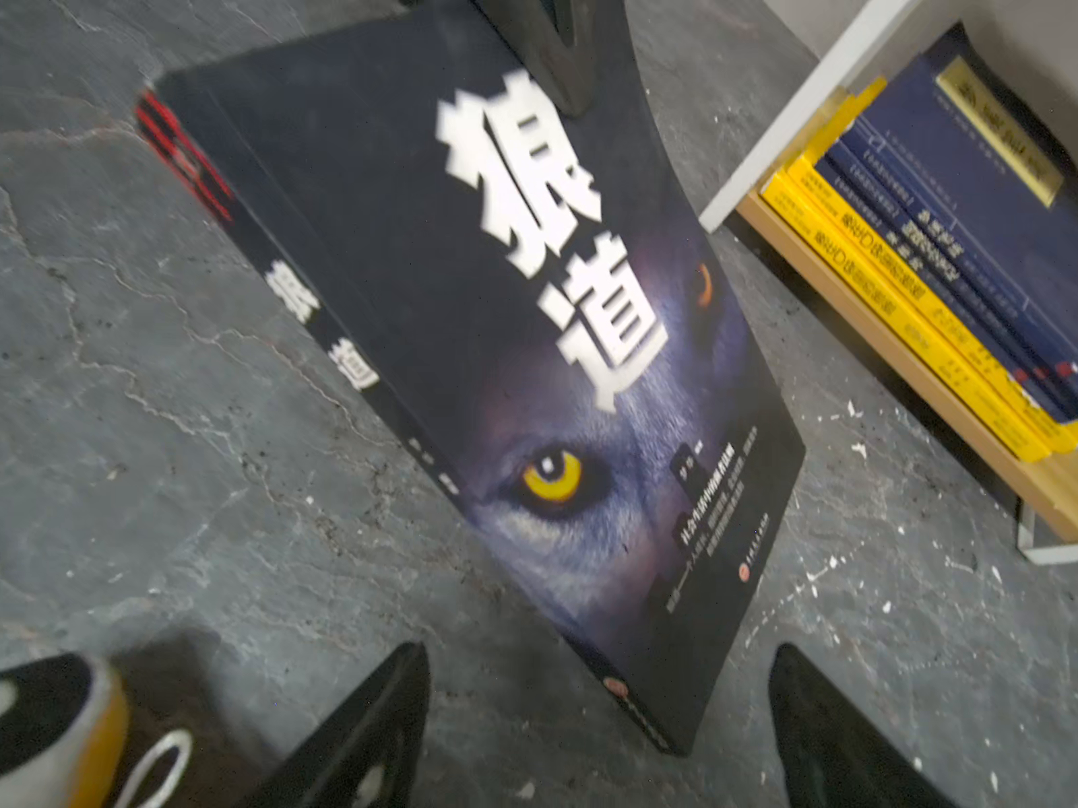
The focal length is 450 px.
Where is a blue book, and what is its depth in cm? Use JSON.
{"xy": [841, 170], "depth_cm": 23.0}
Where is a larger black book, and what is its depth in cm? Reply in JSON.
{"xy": [473, 237], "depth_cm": 12.1}
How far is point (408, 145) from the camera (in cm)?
11.0
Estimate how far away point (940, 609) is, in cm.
24.7
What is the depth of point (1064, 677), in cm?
26.5
